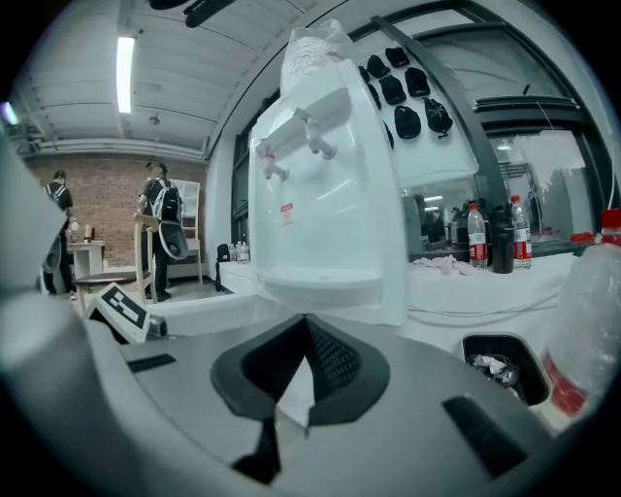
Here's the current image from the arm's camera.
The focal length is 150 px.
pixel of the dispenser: (325, 185)
